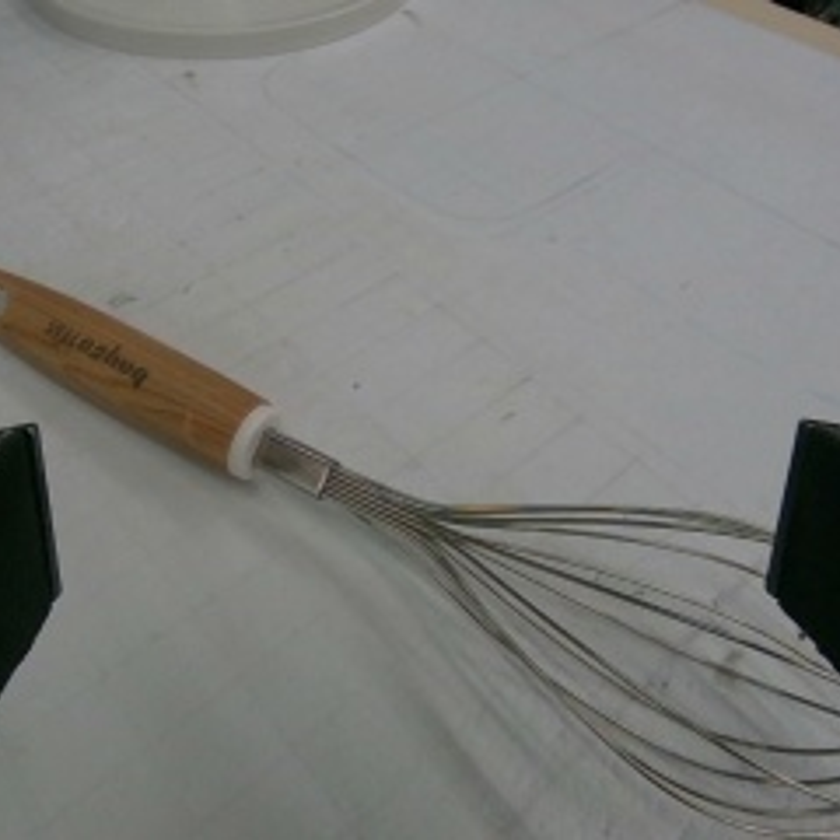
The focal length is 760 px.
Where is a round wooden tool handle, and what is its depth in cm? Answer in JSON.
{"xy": [173, 397], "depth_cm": 19.5}
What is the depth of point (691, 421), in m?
0.217
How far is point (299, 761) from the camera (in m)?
0.161
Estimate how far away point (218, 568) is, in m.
0.188
